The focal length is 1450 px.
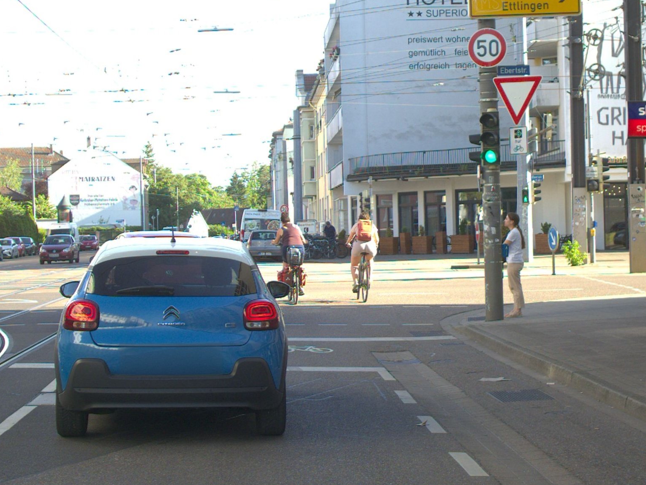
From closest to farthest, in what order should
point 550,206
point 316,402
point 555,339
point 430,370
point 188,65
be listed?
point 316,402 < point 430,370 < point 555,339 < point 188,65 < point 550,206

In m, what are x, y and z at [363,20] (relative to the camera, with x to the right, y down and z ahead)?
(2.05, -11.06, 72.72)

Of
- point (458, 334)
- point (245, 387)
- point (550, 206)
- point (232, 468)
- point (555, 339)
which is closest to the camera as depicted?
point (232, 468)

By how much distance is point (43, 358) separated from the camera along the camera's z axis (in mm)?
17027

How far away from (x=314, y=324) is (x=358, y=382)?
771 centimetres

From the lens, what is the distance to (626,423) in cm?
1127

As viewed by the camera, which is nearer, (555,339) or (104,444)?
(104,444)

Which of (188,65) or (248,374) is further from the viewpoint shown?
(188,65)

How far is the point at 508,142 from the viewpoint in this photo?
2873 inches

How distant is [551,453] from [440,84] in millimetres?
63384

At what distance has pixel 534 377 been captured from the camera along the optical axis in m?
15.0

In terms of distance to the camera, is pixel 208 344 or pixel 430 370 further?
pixel 430 370

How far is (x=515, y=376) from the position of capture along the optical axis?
1509cm

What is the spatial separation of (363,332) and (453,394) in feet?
24.0

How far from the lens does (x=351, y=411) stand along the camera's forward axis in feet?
41.2

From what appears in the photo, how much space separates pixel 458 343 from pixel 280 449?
9.36 metres

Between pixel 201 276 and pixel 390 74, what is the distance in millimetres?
63052

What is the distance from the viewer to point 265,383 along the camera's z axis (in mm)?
10020

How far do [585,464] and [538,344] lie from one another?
26.0ft

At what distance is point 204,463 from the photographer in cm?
967

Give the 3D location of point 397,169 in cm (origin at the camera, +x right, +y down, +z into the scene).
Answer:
(372, -362, 7251)

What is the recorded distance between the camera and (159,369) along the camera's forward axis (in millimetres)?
9988

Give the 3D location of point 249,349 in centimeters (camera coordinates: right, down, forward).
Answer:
(-51, 74, 1005)
